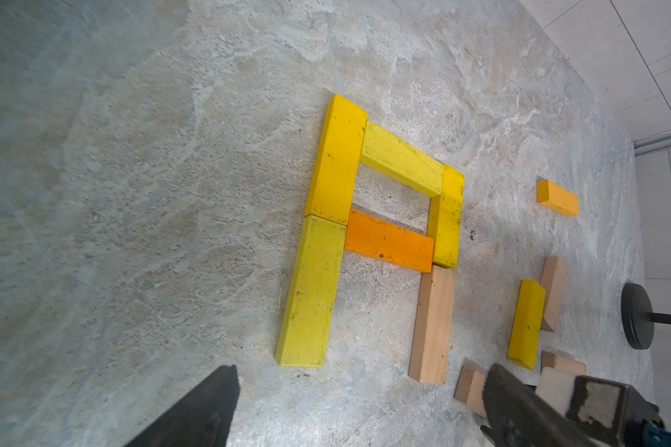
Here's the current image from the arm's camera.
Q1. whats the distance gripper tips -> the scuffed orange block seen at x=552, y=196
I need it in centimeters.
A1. Distance is 36.8 centimeters.

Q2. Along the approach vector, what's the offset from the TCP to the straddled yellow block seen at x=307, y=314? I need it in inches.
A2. I'd say 2.3 inches.

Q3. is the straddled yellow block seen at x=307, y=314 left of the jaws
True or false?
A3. True.

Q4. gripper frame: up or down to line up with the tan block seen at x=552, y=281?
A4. To aim directly at the tan block seen at x=552, y=281, the end effector must shift, in its own frame, down.

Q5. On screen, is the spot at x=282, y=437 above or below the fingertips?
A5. The spot at x=282, y=437 appears below the fingertips in the shot.

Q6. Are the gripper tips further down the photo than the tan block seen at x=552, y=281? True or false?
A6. True.

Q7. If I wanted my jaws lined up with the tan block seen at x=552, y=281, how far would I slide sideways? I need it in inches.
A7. Around 9.4 inches to the right.

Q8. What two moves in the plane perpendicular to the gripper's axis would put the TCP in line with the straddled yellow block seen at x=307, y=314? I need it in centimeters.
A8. Go 3.2 centimeters to the left and 2.9 centimeters down.

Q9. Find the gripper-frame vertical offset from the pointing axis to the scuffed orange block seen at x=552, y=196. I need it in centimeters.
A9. The up/down offset of the scuffed orange block seen at x=552, y=196 from the tool axis, in the gripper's own frame, is 3.4 centimeters down.

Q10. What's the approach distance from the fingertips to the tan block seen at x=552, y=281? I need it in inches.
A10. Approx. 7.6 inches.

